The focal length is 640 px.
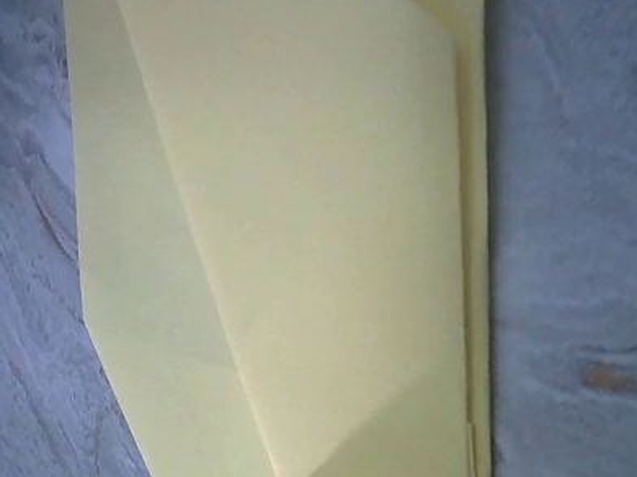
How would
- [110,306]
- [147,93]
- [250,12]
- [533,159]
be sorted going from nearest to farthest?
[533,159]
[250,12]
[147,93]
[110,306]

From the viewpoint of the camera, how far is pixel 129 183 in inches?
4.50

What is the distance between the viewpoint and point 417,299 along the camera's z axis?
71 mm

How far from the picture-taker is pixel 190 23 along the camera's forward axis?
9.5cm

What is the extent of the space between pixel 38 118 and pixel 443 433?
12.1 cm

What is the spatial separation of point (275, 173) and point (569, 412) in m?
0.04

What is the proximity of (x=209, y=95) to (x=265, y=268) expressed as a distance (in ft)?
0.09

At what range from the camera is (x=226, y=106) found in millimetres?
90

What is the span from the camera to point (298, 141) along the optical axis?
0.08m

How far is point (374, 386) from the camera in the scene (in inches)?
2.98

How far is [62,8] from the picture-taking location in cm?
13.2

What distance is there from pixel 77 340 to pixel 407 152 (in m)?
0.10

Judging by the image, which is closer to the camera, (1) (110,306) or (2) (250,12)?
(2) (250,12)

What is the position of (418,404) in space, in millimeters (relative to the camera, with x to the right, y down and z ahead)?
(11, 19, 72)

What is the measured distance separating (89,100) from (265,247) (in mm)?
60

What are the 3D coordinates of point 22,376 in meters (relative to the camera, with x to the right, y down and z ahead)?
(-0.086, 0.040, 0.176)

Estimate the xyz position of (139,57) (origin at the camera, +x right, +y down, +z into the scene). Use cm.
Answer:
(-3.0, -3.0, 10.6)

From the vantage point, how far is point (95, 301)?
132 mm

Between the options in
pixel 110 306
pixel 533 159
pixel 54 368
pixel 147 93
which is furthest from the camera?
pixel 54 368

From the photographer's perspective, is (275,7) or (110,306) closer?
(275,7)

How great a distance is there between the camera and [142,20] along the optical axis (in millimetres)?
105

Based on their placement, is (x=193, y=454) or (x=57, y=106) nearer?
(x=193, y=454)

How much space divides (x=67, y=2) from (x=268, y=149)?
71mm
